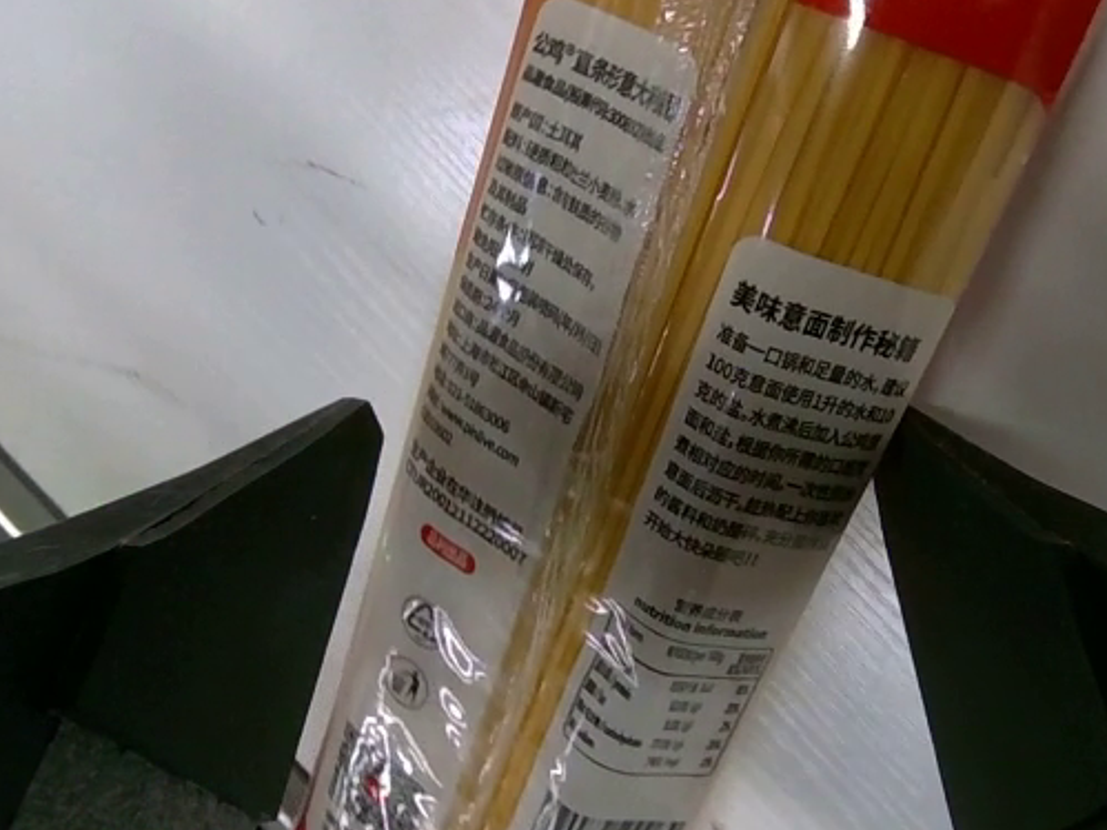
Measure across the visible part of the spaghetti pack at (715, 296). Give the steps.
True size: about 6.9 cm
Edges: (477, 179), (913, 394)
Apparent size = sqrt((913 - 477)^2 + (394 - 179)^2) = 486 px
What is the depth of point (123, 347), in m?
0.20
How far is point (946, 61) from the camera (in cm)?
10.4
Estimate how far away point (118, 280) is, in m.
0.20
